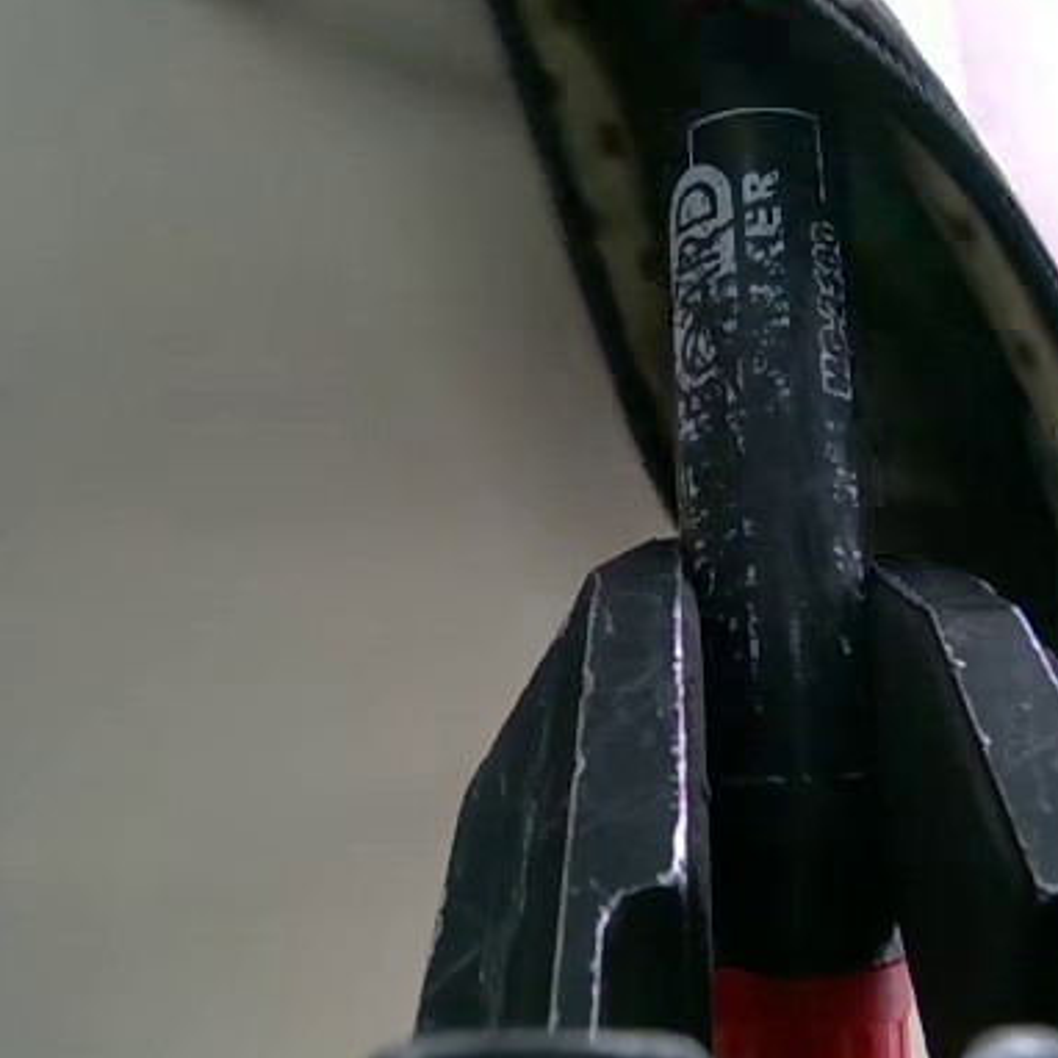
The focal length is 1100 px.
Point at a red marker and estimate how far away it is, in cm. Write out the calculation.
Pixel: (757, 353)
Opposite edges: (685, 554), (861, 542)
Apparent size = √((861 - 685)² + (554 - 542)²) = 176 px
Real size ≈ 1.5 cm
Distance = focal length × real size / apparent size = 1100 × 1.5 / 176 = 9.4 cm
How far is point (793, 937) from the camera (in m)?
0.081
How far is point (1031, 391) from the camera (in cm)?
12.2
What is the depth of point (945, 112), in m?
0.104
